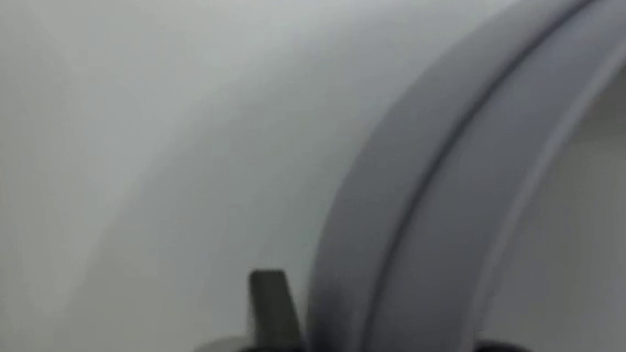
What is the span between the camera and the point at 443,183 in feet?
0.435

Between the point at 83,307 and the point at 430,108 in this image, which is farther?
the point at 83,307

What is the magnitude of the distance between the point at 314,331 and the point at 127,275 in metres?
0.056

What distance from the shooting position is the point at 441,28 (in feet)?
0.680

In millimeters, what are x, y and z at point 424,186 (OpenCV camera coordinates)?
(18, 2, 136)

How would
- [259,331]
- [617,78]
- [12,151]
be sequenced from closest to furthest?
[259,331] → [12,151] → [617,78]

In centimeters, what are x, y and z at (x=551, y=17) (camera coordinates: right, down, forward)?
(3.8, -2.5, 14.0)

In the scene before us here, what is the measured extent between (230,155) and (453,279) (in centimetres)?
8.5

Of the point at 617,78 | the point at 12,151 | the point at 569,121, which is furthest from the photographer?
the point at 617,78

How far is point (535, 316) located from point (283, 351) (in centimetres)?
11.2

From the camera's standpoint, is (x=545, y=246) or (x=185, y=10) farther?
(x=545, y=246)

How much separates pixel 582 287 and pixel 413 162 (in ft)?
0.342

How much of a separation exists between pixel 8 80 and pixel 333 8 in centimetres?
7.7

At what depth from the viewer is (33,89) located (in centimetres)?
17.3

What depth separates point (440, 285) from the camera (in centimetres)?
12.2

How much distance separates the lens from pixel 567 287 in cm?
22.2

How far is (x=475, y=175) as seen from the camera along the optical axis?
128 mm

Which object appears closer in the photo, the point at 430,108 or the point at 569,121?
the point at 569,121

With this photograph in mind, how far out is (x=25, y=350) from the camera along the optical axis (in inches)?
7.12

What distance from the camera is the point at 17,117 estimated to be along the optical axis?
0.173 metres

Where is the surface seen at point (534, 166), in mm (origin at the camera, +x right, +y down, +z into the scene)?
(30, -1, 118)

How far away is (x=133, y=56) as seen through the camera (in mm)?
180
